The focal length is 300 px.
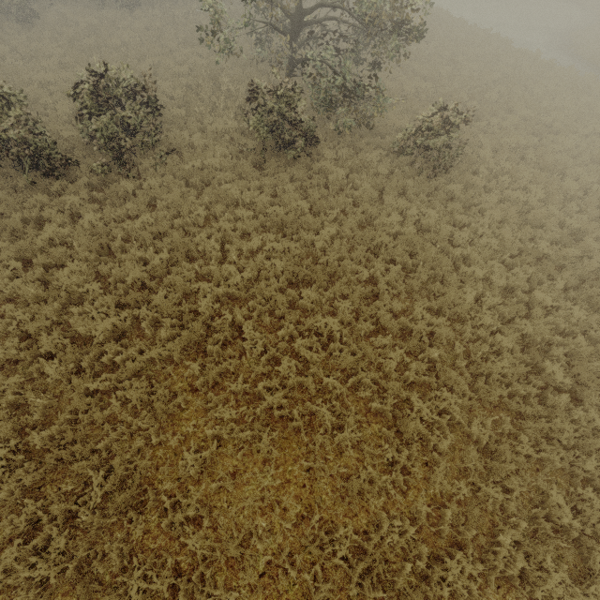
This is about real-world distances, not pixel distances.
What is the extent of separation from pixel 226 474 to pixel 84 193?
935cm

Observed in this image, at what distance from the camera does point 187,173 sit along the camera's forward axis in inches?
416

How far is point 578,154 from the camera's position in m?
14.3

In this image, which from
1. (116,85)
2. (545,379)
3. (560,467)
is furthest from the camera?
(116,85)

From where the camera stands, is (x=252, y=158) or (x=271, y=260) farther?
(x=252, y=158)

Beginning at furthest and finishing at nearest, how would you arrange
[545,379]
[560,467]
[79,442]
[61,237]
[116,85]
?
1. [116,85]
2. [61,237]
3. [545,379]
4. [560,467]
5. [79,442]

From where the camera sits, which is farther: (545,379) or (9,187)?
(9,187)

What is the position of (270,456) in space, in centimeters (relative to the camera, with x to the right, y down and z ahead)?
(-60, 320, 614)

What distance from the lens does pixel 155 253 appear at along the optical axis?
8.94 meters

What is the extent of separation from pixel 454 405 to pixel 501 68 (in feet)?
77.4

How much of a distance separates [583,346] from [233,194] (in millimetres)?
10953

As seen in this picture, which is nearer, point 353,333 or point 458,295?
point 353,333

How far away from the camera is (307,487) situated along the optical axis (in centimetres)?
574

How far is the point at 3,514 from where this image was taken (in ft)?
17.4

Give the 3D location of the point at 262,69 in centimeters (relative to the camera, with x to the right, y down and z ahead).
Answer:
(-205, -1242, 1619)

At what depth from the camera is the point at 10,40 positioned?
50.9 feet

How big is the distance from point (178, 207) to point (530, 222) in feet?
40.5

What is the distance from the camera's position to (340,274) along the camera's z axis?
890cm

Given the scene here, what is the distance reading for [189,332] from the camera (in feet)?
24.8

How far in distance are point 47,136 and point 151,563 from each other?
37.0ft

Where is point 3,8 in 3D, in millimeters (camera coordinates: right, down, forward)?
(-16845, -16526, 17031)

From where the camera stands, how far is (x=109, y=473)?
5.61m
